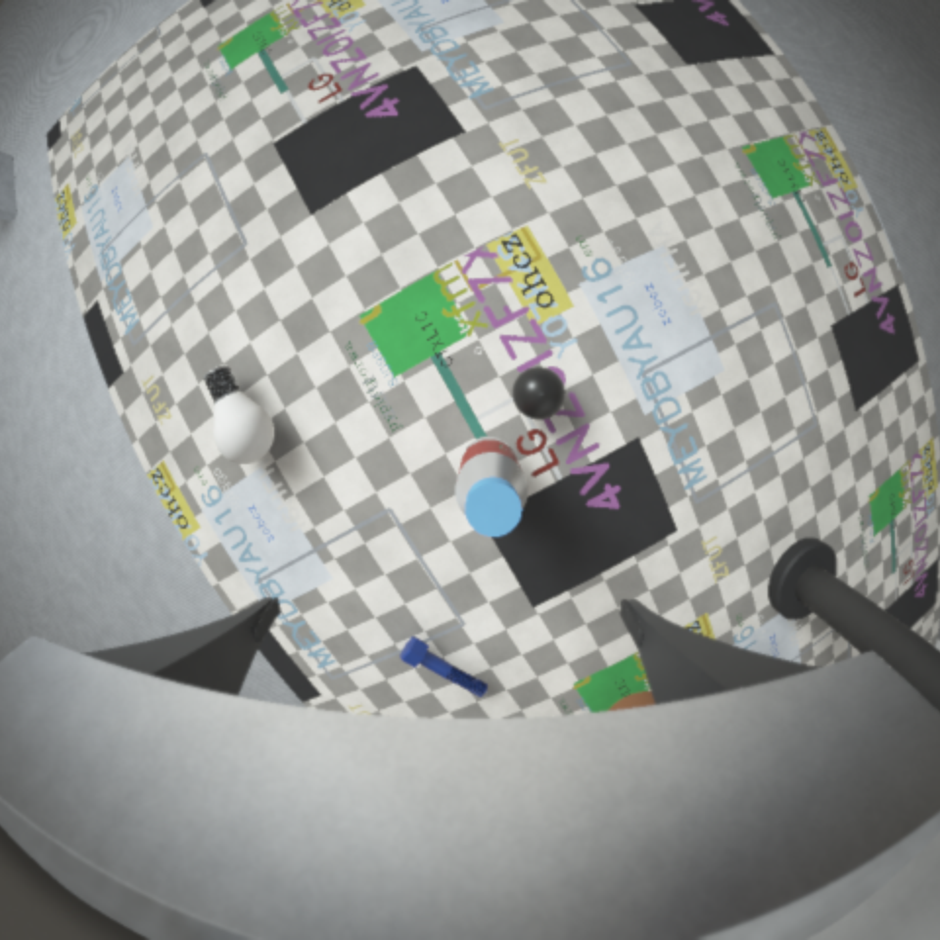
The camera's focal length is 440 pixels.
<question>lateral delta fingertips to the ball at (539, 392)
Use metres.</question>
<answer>0.051 metres right</answer>
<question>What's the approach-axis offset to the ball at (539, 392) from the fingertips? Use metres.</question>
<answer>approximately 0.201 metres</answer>
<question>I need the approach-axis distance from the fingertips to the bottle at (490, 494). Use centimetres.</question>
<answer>approximately 11.6 centimetres</answer>
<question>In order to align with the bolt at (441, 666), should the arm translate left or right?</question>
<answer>left</answer>
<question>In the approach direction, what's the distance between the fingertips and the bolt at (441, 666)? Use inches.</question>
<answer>approximately 8.4 inches</answer>
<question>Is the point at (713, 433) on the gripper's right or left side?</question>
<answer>right</answer>
